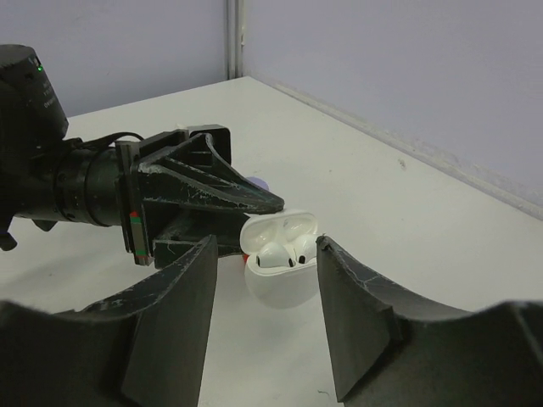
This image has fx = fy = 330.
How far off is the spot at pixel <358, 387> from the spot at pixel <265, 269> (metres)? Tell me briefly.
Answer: Just about 0.087 m.
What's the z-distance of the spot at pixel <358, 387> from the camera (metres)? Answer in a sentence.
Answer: The depth is 0.083 m.
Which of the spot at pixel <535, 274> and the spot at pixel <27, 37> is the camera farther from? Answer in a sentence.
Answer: The spot at pixel <27, 37> is farther.
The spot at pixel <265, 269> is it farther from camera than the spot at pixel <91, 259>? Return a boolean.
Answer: False
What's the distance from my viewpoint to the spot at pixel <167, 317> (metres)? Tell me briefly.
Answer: Roughly 0.076 m.
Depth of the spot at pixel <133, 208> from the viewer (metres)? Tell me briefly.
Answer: About 0.195 m.
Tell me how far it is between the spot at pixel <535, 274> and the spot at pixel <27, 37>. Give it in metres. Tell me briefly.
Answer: Roughly 0.794 m in a straight line.
